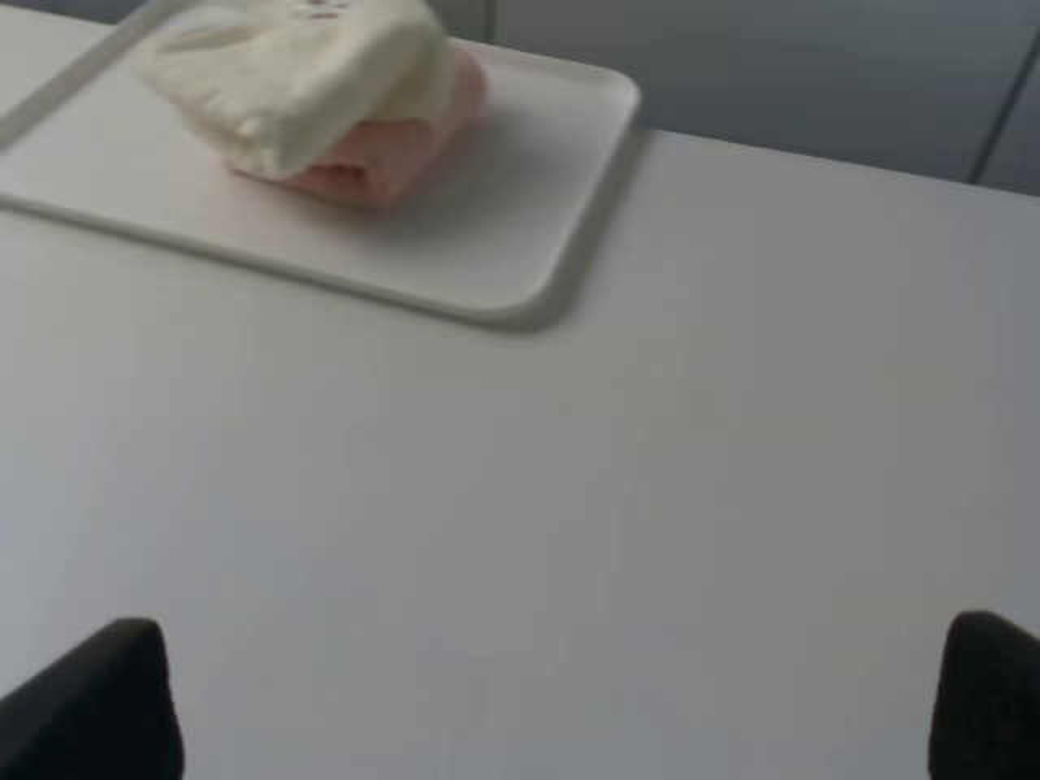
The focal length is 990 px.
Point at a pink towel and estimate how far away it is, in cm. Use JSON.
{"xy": [374, 166], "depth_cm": 55.5}
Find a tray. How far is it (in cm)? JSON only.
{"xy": [95, 150], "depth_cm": 59.4}
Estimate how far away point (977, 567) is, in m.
0.431
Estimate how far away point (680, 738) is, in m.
0.375
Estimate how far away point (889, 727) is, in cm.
38.3
